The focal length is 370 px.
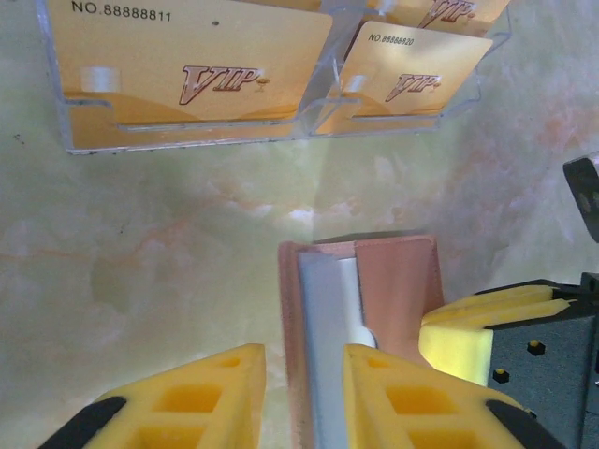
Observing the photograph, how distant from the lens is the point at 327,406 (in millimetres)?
165

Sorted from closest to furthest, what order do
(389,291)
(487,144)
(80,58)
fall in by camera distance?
(80,58) → (389,291) → (487,144)

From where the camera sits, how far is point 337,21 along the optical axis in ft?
0.438

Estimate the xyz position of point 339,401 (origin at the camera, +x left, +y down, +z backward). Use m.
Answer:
(-0.018, 0.082, -0.168)

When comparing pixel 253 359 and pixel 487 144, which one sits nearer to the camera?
pixel 253 359

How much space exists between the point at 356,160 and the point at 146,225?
108mm

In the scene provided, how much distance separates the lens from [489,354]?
0.146m

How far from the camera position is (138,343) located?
0.426 feet

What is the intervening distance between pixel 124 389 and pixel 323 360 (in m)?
0.114

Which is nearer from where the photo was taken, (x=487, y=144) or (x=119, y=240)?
(x=119, y=240)

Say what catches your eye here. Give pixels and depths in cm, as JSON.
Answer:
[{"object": "cards", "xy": [187, 65], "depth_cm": 11.9}]

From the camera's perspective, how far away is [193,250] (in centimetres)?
14.4

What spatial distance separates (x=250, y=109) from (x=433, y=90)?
0.103 meters

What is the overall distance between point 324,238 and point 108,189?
0.308ft

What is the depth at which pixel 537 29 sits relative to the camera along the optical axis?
1.022ft

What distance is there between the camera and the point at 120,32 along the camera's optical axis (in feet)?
0.333

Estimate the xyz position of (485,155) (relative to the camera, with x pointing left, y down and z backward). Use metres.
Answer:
(-0.127, -0.047, -0.251)

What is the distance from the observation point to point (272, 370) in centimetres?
15.4
